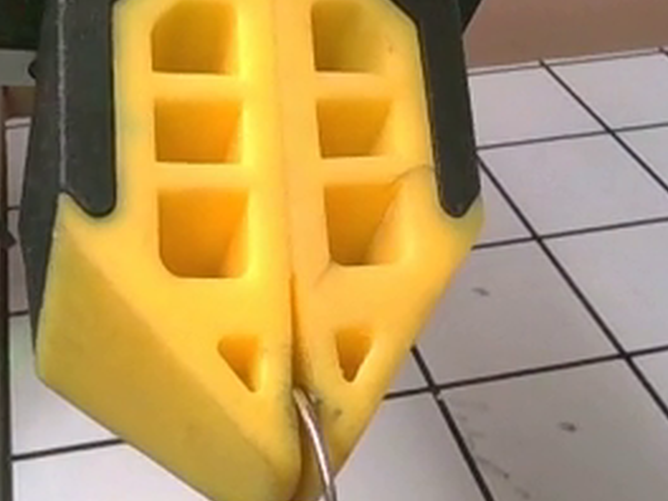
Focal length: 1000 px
Q1. Of the spot at (578,140) and the spot at (373,79), which one is farther from the camera?
A1. the spot at (578,140)

Q2. Depth order question: does the spot at (289,439) come after the spot at (332,69) going away from the camera?
A2. no

Q3. How far back from the lens is the spot at (135,358)?
A3. 10.9 centimetres

Q4. The spot at (178,99) is how far from the spot at (332,69)?
A4. 2.6 centimetres

Q5. I'd like the distance from the camera to the spot at (330,489).
A5. 10.7 centimetres

Q6. I need the actual distance from the spot at (135,358) to the spot at (578,140), not the on-screen one.
A6. 60.1 centimetres

Q7. Say the depth of the spot at (178,99).
A7. 11.0 centimetres

Q8. What's the spatial distance between the spot at (373,79) and the spot at (330,489)?
A8. 4.8 centimetres

